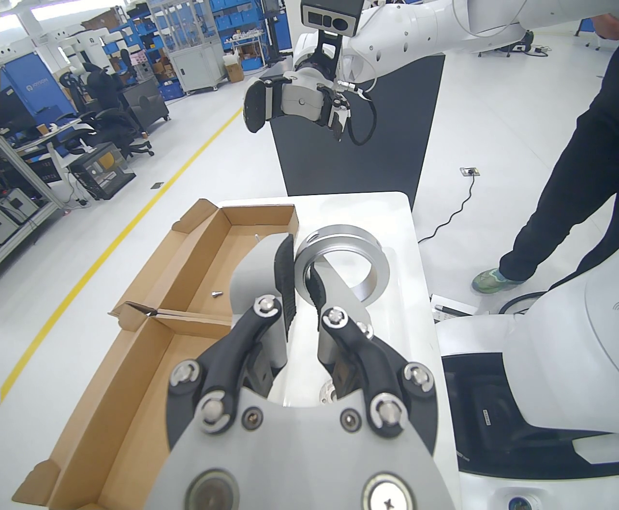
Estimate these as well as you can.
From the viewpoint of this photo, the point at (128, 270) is 5.6 ft away.
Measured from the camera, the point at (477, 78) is 10.7 ft away.
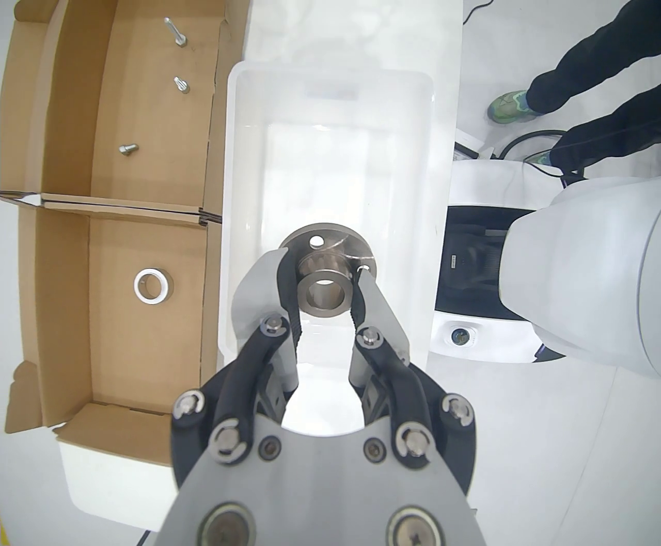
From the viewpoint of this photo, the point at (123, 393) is 1.2 ft away.
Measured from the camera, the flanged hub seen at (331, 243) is 0.4 ft away.
